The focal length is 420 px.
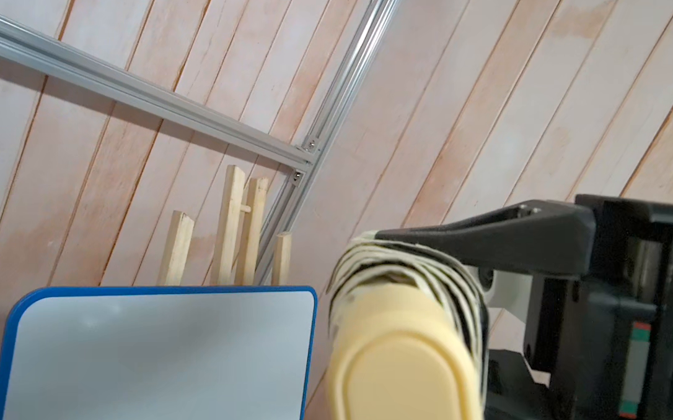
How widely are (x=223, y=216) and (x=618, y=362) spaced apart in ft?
1.004

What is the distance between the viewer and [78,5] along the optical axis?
1.352 ft

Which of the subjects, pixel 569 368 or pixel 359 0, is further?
pixel 359 0

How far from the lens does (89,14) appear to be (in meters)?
0.423

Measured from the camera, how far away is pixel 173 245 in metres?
0.322

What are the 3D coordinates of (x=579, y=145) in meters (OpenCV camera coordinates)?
(0.332, -0.083, 0.580)

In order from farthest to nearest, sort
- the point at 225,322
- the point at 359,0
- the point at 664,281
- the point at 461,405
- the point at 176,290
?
the point at 359,0 > the point at 225,322 > the point at 176,290 > the point at 664,281 > the point at 461,405

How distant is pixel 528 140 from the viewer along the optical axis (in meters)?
0.609

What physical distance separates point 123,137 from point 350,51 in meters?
0.395

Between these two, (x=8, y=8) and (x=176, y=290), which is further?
(x=8, y=8)

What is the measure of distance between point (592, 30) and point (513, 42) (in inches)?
3.91

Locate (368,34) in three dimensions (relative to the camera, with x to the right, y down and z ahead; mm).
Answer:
(53, -279, 709)

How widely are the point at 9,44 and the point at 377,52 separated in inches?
20.78

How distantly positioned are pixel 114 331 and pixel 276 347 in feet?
0.570

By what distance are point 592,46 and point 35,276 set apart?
2.545ft

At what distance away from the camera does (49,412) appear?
9.90 inches

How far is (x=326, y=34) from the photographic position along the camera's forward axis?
67.4 centimetres

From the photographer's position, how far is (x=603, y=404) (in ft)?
0.438

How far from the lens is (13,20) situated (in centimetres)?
38.0

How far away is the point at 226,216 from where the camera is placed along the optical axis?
368 mm

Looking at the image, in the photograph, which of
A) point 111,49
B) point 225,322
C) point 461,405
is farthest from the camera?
point 111,49

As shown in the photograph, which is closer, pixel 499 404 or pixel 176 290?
pixel 499 404

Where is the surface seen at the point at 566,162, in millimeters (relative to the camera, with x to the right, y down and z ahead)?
(318, -61, 585)
